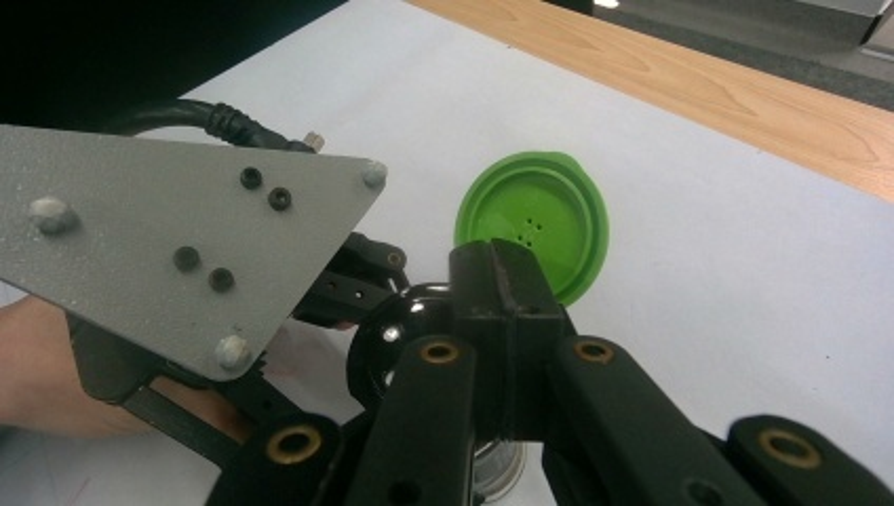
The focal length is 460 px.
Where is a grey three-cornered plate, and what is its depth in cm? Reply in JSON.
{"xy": [159, 230], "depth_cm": 8.3}
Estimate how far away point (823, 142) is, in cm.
27.9
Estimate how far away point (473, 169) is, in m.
0.29
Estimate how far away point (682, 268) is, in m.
0.23
